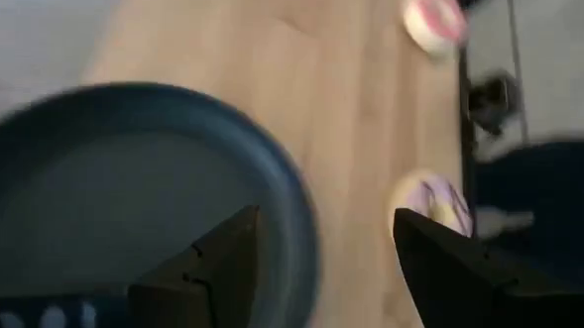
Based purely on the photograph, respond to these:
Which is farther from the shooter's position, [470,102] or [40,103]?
[470,102]

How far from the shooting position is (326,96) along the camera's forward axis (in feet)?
1.007

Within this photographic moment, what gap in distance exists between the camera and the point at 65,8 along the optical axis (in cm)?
22.6

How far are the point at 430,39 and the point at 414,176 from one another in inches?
7.13

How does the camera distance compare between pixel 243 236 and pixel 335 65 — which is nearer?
pixel 243 236

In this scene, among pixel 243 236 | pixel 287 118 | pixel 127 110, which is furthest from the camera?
pixel 287 118

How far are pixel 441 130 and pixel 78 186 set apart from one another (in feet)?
1.162

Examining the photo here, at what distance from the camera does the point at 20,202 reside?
0.590 ft

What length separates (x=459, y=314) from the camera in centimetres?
7.1

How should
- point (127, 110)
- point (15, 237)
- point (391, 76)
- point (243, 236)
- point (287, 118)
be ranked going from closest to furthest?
point (243, 236), point (15, 237), point (127, 110), point (287, 118), point (391, 76)

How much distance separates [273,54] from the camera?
29.3 centimetres

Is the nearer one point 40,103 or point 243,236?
point 243,236

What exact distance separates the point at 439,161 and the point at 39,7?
37.3 centimetres

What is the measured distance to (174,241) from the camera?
208mm

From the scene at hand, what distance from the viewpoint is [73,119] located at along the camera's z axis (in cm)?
19.8

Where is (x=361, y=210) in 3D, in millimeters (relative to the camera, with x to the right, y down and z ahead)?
(62, 42, 285)

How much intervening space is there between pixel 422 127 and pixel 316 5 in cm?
17.6

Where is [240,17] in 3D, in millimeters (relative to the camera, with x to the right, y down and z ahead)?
(-46, -132, 290)

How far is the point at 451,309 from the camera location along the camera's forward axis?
0.242ft

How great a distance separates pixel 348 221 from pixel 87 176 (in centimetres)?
19.4

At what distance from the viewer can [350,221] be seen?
0.276m

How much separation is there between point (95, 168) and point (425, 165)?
299mm

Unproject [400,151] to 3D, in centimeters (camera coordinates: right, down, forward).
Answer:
(11.2, -1.3, 32.9)
